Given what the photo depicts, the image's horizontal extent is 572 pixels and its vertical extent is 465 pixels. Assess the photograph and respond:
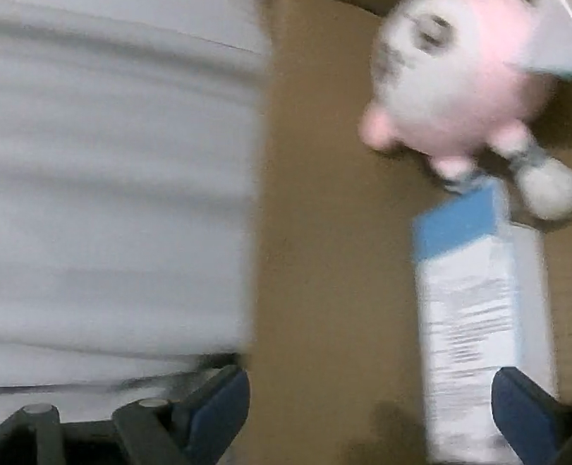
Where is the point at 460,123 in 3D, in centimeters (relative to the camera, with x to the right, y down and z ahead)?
(7.7, -4.9, 22.0)

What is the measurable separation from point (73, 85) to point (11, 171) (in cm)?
31.8

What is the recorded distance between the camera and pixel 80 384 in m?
1.186

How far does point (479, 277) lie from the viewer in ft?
0.722

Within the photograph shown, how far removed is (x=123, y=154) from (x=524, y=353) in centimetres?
141.3

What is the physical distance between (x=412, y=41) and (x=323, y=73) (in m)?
0.093

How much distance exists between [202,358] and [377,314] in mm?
1116

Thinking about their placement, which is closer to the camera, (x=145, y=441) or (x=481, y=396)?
(x=145, y=441)

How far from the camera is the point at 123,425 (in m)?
0.084

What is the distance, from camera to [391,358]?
0.263 meters

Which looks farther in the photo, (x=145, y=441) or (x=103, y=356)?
(x=103, y=356)

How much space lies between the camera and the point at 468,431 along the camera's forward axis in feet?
0.689

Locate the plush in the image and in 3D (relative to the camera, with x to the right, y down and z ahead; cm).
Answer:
(453, 80), at (7.0, -6.6, 21.0)

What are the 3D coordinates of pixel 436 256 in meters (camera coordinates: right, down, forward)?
(0.073, 0.012, 0.248)

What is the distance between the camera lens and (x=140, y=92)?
4.982 feet

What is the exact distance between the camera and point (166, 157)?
150.4 cm

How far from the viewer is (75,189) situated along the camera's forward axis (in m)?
1.388

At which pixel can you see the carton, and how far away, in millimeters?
(477, 317), 218 millimeters

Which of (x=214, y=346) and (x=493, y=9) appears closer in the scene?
(x=493, y=9)
